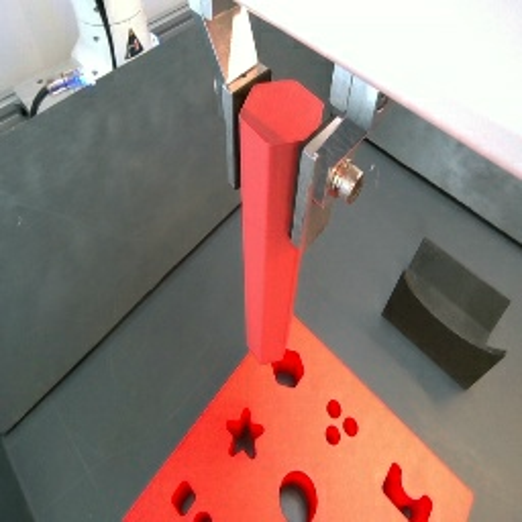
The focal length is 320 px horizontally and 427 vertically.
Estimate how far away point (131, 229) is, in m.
0.423
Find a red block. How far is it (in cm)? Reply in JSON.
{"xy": [278, 119], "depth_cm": 12.1}
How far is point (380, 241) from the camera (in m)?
0.498
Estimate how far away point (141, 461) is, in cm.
34.9
